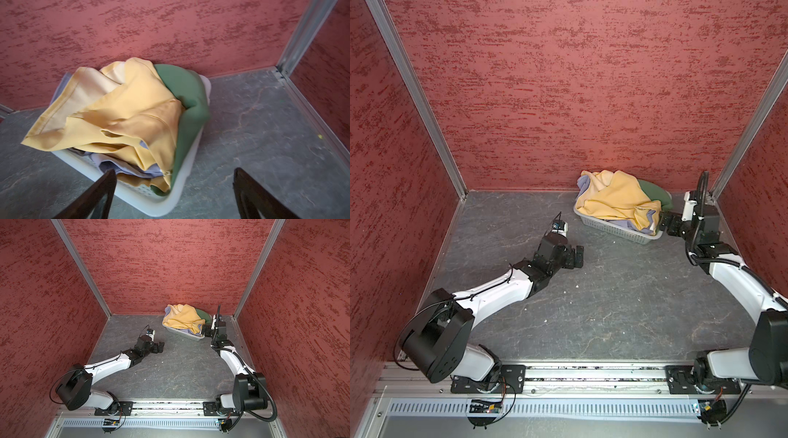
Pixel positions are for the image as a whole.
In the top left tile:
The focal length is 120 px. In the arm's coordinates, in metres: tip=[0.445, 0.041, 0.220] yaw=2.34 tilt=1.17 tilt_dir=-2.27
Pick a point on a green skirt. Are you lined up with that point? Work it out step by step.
Green skirt: pixel (182, 85)
Going straight down, the gripper lands at: (194, 200)
Error right in the image ≈ 0.006 m (measured parallel to the ground, though from here the point appears left of the landing spot)
Error up in the image ≈ 0.178 m
Image right, in the arm's axes = (cos(yaw), sin(yaw)) = (cos(2.34), sin(2.34)) = (-0.696, 0.718)
Image up, in the arm's axes = (-sin(yaw), cos(yaw)) = (-0.718, -0.696)
Move = error right × image right + error up × image up = 0.006 × (-0.696, 0.718) + 0.178 × (-0.718, -0.696) = (-0.132, -0.120) m
Target = tip + move = (0.445, 0.041) + (-0.132, -0.120) = (0.313, -0.079) m
Length of the move = √((-0.132)² + (-0.120)²) = 0.178 m
Lined up (within 0.02 m)? 0.178 ≥ 0.02, so no
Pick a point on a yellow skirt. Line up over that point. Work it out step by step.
Yellow skirt: pixel (132, 106)
Going straight down, the gripper lands at: (194, 200)
Error right in the image ≈ -0.128 m
Error up in the image ≈ 0.183 m
Image right, in the arm's axes = (cos(yaw), sin(yaw)) = (cos(2.34), sin(2.34)) = (-0.696, 0.718)
Image up, in the arm's axes = (-sin(yaw), cos(yaw)) = (-0.718, -0.696)
Move = error right × image right + error up × image up = -0.128 × (-0.696, 0.718) + 0.183 × (-0.718, -0.696) = (-0.042, -0.219) m
Target = tip + move = (0.445, 0.041) + (-0.042, -0.219) = (0.403, -0.178) m
Length of the move = √((-0.042)² + (-0.219)²) = 0.223 m
Lined up before the move (within 0.02 m)? 0.223 ≥ 0.02, so no
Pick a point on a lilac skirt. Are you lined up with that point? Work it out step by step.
Lilac skirt: pixel (132, 169)
Going straight down, the gripper lands at: (194, 200)
Error right in the image ≈ -0.098 m
Error up in the image ≈ 0.039 m
Image right, in the arm's axes = (cos(yaw), sin(yaw)) = (cos(2.34), sin(2.34)) = (-0.696, 0.718)
Image up, in the arm's axes = (-sin(yaw), cos(yaw)) = (-0.718, -0.696)
Move = error right × image right + error up × image up = -0.098 × (-0.696, 0.718) + 0.039 × (-0.718, -0.696) = (0.040, -0.098) m
Target = tip + move = (0.445, 0.041) + (0.040, -0.098) = (0.485, -0.057) m
Length of the move = √(0.040² + (-0.098)²) = 0.106 m
Lined up (within 0.02 m)? 0.106 ≥ 0.02, so no
